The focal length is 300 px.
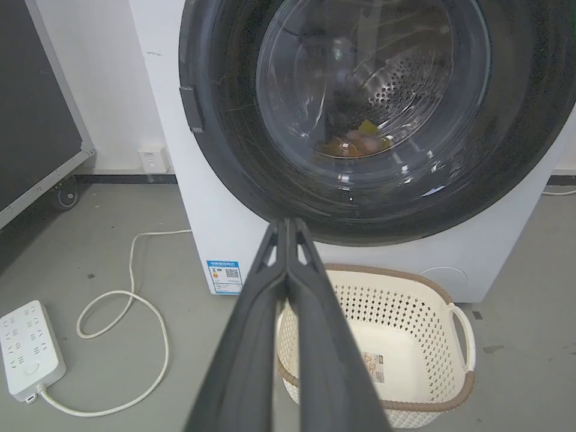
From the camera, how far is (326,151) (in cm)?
49.6

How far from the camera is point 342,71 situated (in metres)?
0.42

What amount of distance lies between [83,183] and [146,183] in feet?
0.97

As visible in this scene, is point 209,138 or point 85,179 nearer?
point 209,138

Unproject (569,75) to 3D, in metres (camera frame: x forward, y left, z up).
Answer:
(0.321, -0.332, 0.166)

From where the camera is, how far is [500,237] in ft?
1.73

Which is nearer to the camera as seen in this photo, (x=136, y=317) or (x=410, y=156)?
(x=410, y=156)

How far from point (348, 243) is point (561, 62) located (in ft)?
1.21

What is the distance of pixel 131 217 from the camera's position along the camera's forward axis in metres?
1.04

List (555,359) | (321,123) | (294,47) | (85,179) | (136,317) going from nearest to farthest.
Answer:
(294,47)
(321,123)
(555,359)
(136,317)
(85,179)

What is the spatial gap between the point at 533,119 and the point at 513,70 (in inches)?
2.73

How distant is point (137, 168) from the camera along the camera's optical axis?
1.20 m

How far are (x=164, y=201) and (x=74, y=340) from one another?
0.56 m

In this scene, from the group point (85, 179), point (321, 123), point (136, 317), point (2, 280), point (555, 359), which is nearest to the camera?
point (321, 123)

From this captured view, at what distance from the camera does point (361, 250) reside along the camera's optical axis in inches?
22.68

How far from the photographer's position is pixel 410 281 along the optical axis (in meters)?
0.56

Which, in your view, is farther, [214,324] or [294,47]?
[214,324]

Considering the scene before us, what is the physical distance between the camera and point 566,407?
49.5 centimetres

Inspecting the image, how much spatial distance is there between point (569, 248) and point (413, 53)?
80.5cm

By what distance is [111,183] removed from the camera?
125.1 centimetres

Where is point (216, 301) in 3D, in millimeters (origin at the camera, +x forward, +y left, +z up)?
(728, 175, -211)

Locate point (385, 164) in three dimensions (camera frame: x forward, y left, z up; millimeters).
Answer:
(489, -164, 86)

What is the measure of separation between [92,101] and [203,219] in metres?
0.83
